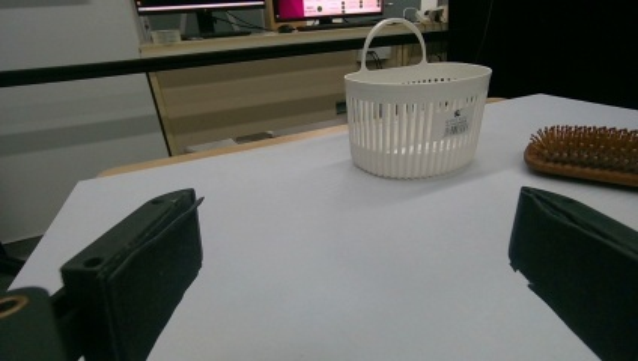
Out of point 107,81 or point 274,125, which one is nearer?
point 107,81

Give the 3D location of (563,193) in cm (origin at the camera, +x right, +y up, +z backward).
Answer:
(22.9, -1.2, -30.4)

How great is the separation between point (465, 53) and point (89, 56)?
1.492 metres

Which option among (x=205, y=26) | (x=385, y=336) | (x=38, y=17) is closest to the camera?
(x=385, y=336)

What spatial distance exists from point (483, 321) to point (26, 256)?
1737mm

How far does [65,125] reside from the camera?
1.216m

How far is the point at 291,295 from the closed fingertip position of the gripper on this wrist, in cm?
12.1

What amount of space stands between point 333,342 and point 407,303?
5.2cm

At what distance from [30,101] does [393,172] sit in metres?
1.396

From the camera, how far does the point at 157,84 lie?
129.9cm

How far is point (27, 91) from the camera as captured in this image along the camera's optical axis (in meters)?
1.137

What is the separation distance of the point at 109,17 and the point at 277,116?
0.735 m

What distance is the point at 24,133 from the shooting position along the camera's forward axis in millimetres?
1180

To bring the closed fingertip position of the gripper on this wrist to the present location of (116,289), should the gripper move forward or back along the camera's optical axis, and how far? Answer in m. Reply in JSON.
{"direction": "back", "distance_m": 0.056}

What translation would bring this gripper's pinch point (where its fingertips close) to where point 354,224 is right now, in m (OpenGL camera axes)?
(0.020, -0.030, -0.166)

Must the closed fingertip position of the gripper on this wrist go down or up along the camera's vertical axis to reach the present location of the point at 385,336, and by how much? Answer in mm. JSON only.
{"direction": "down", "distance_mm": 78}

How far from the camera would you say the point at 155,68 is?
3.328ft

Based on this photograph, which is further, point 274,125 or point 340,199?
point 274,125

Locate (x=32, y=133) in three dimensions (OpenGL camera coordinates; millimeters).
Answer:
(-1054, 175, -1188)

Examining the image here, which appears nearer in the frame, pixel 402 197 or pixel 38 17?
pixel 402 197

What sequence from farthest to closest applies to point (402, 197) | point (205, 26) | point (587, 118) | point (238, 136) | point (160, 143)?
1. point (205, 26)
2. point (238, 136)
3. point (160, 143)
4. point (587, 118)
5. point (402, 197)

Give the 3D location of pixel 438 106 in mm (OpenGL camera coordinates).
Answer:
(112, 71, -308)

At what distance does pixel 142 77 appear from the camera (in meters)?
1.253

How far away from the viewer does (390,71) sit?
1.307 ft

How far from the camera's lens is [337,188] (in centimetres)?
34.1

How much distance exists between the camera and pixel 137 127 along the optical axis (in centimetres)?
131.0

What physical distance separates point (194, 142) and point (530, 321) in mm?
1467
